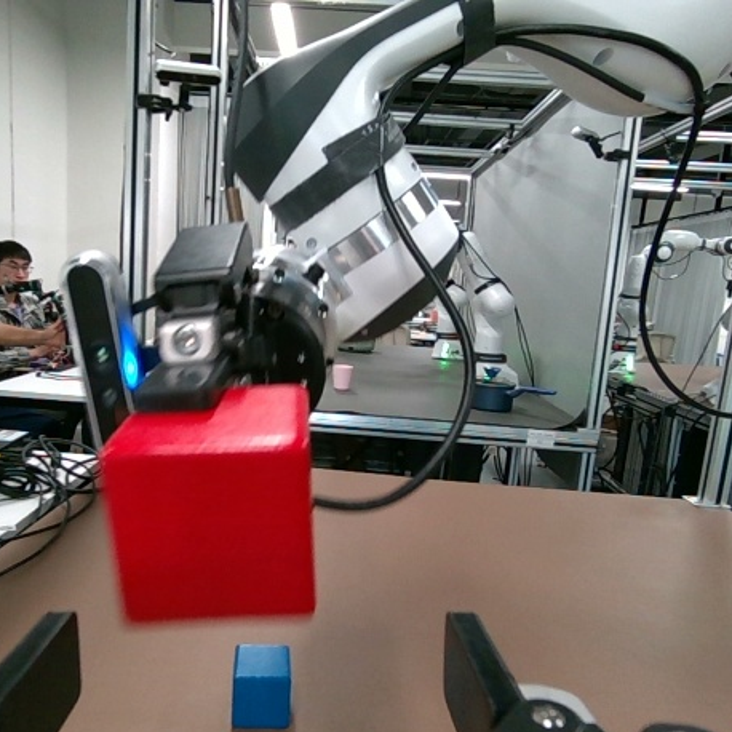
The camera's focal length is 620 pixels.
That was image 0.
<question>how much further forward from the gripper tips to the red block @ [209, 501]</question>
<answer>6.2 cm.</answer>
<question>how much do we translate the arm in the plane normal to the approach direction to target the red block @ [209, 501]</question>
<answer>Left 2.3 cm, up 1.7 cm.</answer>
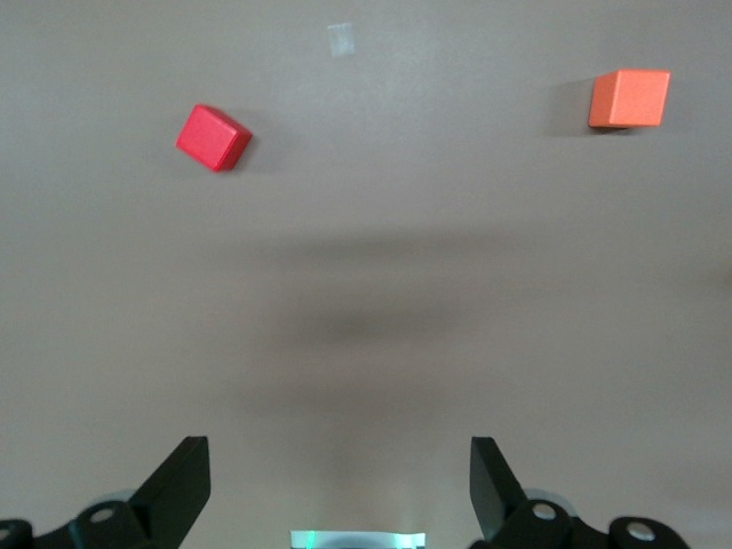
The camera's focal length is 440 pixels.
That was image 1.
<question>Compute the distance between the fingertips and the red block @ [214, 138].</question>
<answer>35.9 cm.</answer>
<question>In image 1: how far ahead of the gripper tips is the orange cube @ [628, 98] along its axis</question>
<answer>27.4 cm.</answer>
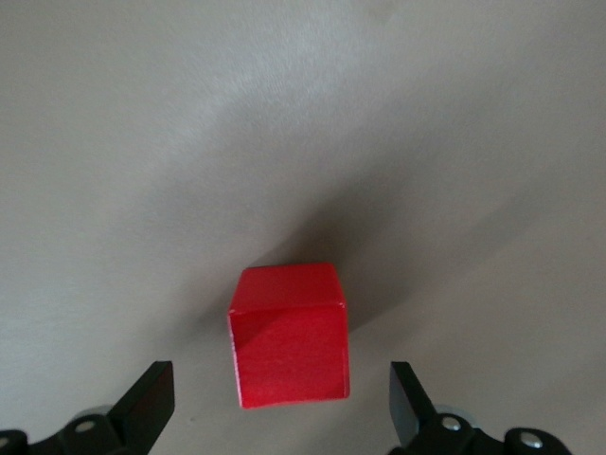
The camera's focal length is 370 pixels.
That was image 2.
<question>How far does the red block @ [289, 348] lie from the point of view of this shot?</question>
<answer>14.0 cm.</answer>
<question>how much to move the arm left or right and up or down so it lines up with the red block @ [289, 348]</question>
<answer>Right 0.4 cm, up 2.0 cm.</answer>
